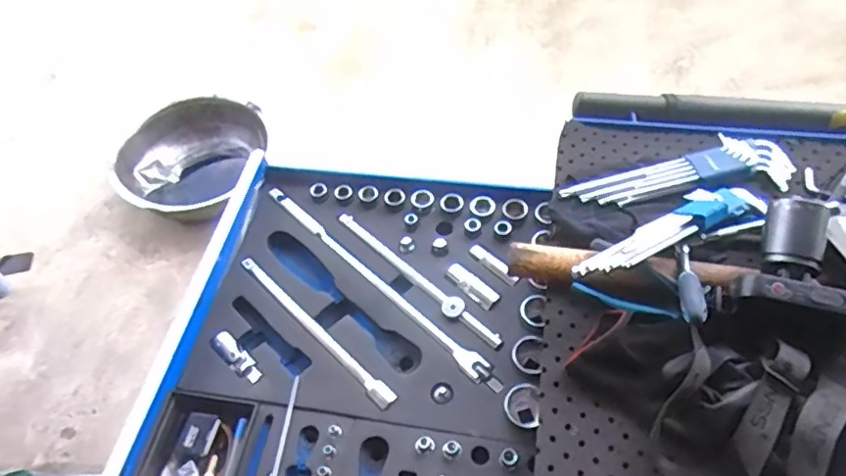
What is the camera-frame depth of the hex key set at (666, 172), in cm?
60.2
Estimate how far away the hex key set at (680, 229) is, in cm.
52.7
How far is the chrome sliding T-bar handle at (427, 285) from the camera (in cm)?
66.4
